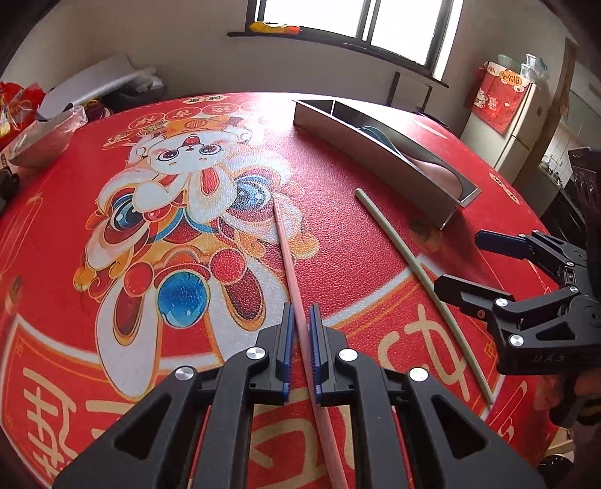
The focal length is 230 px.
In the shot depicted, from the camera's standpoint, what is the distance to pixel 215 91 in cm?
93.9

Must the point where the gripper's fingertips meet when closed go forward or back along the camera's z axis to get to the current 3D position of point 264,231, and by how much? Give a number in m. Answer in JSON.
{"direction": "forward", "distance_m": 0.042}

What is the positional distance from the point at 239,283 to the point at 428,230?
18.4 centimetres

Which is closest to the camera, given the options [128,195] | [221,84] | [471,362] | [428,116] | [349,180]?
[471,362]

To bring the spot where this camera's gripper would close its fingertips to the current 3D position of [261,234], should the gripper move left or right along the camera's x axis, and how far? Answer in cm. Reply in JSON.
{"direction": "left", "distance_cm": 2.8}

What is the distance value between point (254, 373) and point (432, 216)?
0.22 metres

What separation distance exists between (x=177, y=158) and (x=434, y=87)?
1.86 m

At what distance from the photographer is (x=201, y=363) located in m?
0.11

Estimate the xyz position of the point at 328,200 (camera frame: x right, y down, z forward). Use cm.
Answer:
(2.8, -4.6, 20.8)

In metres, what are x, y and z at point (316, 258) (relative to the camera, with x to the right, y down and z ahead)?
(0.012, 0.006, 0.162)

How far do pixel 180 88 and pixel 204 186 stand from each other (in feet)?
3.71

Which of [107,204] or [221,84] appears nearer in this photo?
[107,204]

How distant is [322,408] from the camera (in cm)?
10.0

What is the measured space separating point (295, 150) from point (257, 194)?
10.3 cm

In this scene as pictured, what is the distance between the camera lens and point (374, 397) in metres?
0.06

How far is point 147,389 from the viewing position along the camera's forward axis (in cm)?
8.8

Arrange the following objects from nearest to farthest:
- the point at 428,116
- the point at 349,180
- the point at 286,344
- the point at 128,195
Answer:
the point at 286,344 < the point at 128,195 < the point at 349,180 < the point at 428,116

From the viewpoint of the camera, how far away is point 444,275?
0.397 ft

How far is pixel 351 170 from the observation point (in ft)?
0.83

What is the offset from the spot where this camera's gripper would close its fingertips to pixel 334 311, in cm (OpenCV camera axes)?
(2.2, 0.3, 0.8)

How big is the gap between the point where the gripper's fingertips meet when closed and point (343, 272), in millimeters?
46

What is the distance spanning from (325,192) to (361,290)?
0.350 feet

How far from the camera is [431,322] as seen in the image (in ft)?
0.46

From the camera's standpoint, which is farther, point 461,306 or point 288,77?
point 288,77

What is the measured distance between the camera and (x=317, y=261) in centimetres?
16.1

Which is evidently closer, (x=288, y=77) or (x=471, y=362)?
(x=471, y=362)

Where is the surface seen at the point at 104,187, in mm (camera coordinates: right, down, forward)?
(-217, -71, 183)
